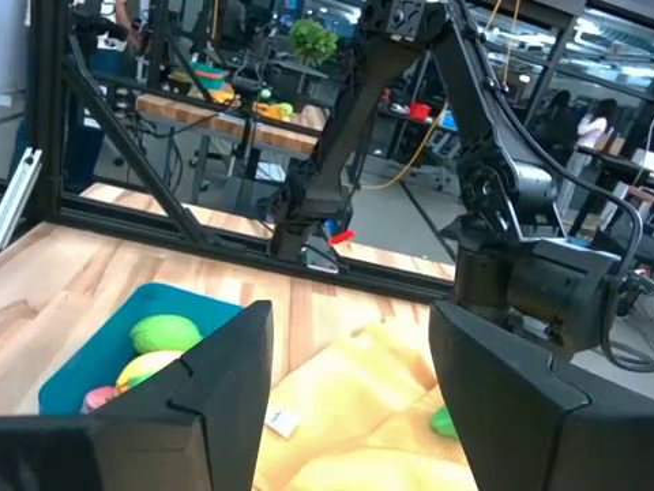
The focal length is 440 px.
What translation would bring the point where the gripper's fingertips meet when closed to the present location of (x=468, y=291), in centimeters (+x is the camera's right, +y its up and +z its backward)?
(11.6, -2.2, -28.7)

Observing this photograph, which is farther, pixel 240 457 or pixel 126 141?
pixel 126 141

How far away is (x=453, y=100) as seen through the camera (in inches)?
16.61

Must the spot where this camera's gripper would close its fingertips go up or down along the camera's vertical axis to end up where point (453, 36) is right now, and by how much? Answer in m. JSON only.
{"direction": "up", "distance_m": 0.219}

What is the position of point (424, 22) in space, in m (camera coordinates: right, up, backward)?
(0.100, 0.228, -0.453)

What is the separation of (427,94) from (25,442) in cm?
471.0

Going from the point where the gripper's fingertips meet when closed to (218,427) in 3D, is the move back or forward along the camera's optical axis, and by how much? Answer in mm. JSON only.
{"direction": "back", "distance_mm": 47}

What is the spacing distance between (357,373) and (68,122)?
542 mm

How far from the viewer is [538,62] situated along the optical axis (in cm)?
437.9

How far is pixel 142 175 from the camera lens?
2.025ft

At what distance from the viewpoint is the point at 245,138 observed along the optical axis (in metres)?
1.57

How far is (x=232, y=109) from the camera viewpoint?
1.64 m

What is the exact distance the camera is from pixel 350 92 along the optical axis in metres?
0.55

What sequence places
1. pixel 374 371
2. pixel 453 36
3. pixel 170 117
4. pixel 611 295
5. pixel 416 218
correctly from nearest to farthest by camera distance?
pixel 611 295
pixel 453 36
pixel 374 371
pixel 170 117
pixel 416 218

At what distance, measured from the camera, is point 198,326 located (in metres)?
0.46

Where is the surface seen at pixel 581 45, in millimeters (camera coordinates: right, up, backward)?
(2512, 1973, -4378)

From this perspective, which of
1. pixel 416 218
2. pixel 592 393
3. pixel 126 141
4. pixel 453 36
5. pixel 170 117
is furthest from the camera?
pixel 416 218

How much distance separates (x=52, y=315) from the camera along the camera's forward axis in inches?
18.56

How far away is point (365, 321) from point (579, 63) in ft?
16.16

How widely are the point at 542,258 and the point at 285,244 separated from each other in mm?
406

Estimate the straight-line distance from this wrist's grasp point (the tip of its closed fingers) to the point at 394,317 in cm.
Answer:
57.4

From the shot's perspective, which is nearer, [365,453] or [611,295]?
[611,295]

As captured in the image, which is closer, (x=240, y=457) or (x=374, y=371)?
(x=240, y=457)

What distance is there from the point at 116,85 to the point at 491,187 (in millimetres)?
1623

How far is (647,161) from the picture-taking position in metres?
3.51

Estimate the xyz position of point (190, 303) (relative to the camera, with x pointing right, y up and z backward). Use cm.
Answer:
(-14.4, -6.1, -46.4)

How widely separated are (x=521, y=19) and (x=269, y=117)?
3672 millimetres
